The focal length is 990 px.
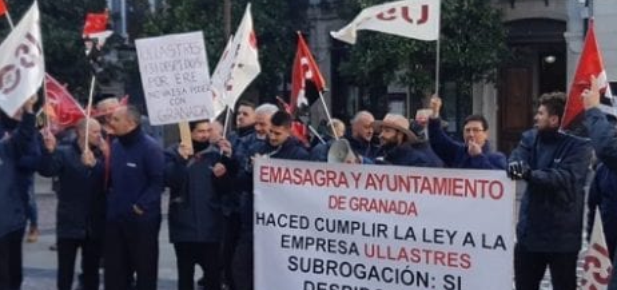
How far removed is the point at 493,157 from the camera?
7142 mm

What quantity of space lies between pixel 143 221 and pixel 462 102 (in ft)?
59.1

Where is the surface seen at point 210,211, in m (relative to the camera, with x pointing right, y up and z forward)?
(-0.74, -0.50, 7.51)

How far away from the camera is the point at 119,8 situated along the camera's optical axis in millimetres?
31034

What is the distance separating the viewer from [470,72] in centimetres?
2248

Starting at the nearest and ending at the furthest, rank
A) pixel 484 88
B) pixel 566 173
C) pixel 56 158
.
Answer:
pixel 566 173 → pixel 56 158 → pixel 484 88

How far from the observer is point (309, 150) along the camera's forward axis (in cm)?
755

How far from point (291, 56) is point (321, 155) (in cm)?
1841

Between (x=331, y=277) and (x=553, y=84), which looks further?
(x=553, y=84)

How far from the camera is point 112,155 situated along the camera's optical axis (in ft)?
25.0

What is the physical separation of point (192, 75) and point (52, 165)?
1403mm

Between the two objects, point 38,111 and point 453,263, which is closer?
point 453,263

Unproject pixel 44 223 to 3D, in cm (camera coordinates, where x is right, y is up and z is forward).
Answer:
(-389, -116, 1486)

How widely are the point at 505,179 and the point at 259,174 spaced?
1.90 metres

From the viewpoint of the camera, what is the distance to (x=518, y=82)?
24.6 metres

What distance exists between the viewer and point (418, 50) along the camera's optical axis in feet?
71.0

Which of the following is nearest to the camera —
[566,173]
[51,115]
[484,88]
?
[566,173]

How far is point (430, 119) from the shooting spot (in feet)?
25.9

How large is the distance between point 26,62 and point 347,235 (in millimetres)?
2625

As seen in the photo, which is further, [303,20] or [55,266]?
[303,20]

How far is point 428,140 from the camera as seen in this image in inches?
302

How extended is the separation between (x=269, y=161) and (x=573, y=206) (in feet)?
7.09

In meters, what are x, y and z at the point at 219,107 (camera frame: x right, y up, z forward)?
(-0.79, 0.33, 8.87)
